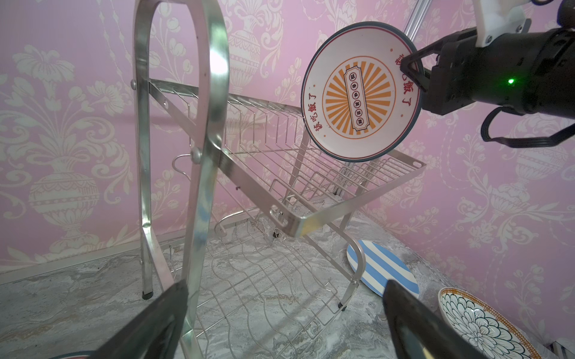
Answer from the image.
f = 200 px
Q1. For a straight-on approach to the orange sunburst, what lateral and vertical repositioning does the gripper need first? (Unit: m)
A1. Relative to where the gripper currently aims, the orange sunburst lies 0.123 metres to the right and 0.052 metres up.

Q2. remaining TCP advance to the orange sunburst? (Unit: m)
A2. In the pointing direction, the distance still to close between the jaws and the orange sunburst is 0.302 metres.

